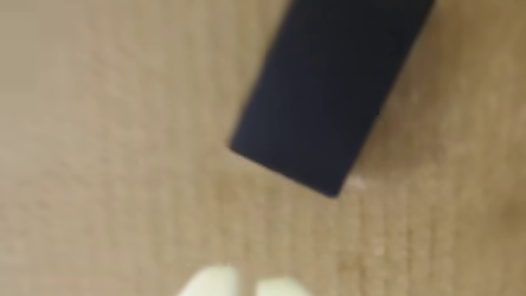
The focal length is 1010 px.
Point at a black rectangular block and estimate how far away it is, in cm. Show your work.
Position in the image: (325, 135)
Endpoints: (273, 42), (385, 96)
Span in the image = sqrt((385 - 273)^2 + (96 - 42)^2) = 124 px
Actual span ≈ 1.7 cm
Distance from the camera = focal length * actual span / span in the image = 1010 * 1.7 / 124 = 13.8 cm
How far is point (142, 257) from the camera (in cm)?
18.0
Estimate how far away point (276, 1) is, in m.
0.158
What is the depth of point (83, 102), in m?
0.167
